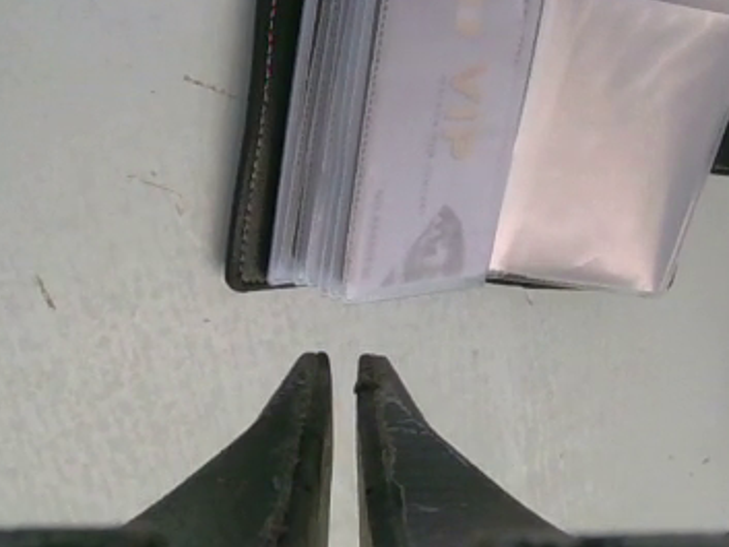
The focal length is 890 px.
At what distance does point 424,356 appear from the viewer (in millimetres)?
295

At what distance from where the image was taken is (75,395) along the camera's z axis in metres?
0.240

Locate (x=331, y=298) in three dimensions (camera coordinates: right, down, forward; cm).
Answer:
(-1.0, 0.8, 26.8)

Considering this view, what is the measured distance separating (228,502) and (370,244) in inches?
6.33

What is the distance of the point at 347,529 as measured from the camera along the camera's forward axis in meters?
0.308

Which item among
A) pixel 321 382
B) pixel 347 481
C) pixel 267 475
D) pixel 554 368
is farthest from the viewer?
pixel 554 368

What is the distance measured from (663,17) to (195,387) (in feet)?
0.570

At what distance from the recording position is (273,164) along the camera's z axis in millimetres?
239

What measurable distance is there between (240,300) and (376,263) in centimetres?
4.1

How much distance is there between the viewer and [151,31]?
215 mm

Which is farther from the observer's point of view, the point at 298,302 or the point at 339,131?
the point at 298,302

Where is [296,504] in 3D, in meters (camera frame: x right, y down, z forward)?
(-0.007, 0.022, 0.086)

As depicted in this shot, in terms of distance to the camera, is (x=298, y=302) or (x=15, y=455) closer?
(x=15, y=455)

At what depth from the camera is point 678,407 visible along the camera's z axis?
1.226 ft

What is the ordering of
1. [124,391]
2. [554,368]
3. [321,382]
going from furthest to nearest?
[554,368]
[124,391]
[321,382]

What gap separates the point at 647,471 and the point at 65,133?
0.280m

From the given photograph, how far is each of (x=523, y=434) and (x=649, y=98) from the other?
0.438 feet

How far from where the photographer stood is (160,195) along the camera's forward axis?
0.758 feet

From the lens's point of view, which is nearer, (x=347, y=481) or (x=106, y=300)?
(x=106, y=300)

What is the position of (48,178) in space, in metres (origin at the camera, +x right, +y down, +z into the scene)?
(-0.077, -0.023, 0.216)

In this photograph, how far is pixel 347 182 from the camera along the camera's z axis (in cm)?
23.8

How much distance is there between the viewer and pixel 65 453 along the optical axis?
24.5cm

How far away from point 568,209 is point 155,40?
5.20 inches
